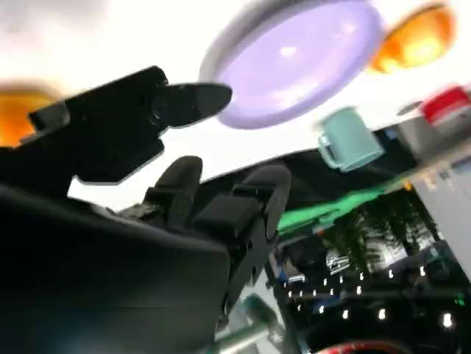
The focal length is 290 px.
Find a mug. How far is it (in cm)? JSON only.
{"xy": [346, 141], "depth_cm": 51.1}
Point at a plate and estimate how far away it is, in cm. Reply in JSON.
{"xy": [302, 62], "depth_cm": 33.3}
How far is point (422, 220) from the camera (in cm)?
408.0
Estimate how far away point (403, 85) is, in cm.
52.9
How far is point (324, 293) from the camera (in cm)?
508.3
